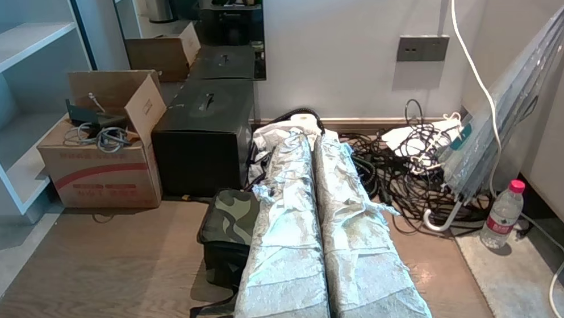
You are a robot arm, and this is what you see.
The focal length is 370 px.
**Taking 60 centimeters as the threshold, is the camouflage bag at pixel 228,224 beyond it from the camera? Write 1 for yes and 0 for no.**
1

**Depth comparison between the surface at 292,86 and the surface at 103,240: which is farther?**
It would be the surface at 292,86.

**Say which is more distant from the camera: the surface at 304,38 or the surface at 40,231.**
That's the surface at 304,38.

